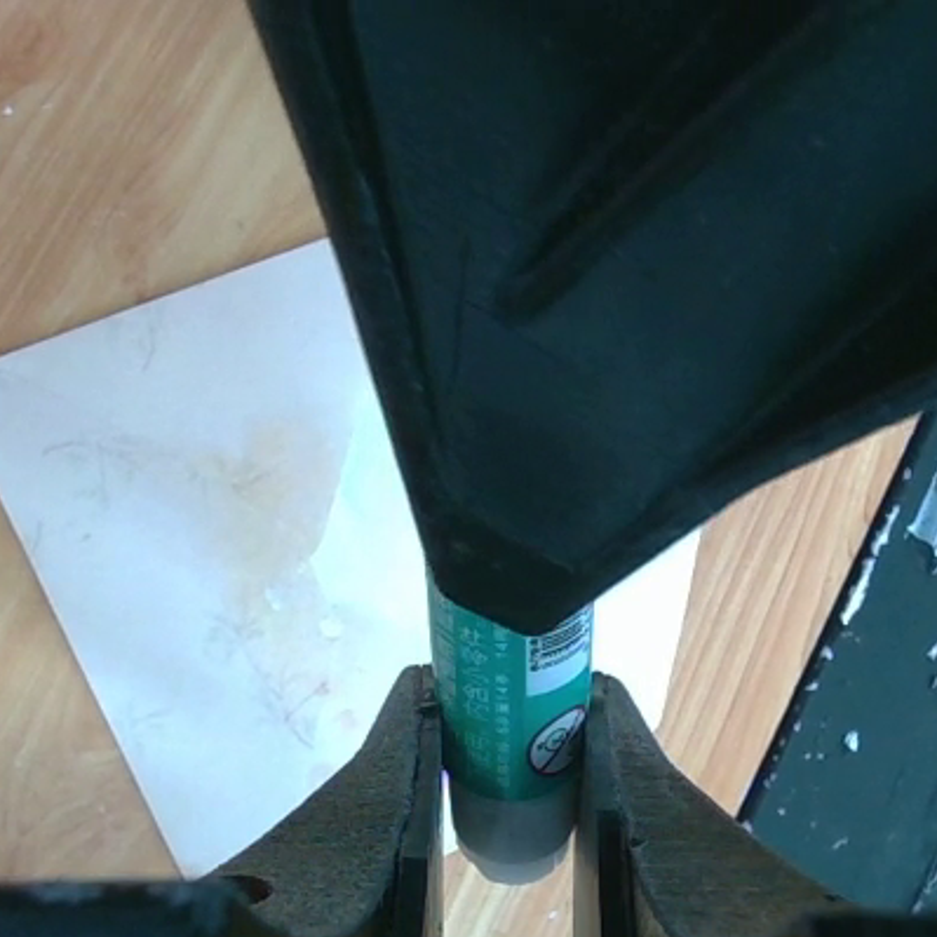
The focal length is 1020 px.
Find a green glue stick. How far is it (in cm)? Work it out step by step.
Position in the image: (513, 679)
Endpoints: (445, 732), (581, 736)
Apparent size = √((581 − 445)² + (736 − 732)²) = 136 px
True size ≈ 1.6 cm
Distance from the camera = focal length × true size ÷ apparent size = 1020 × 1.6 ÷ 136 = 12.0 cm
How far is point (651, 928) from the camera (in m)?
0.069
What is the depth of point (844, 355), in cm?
6.9
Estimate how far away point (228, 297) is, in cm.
25.7
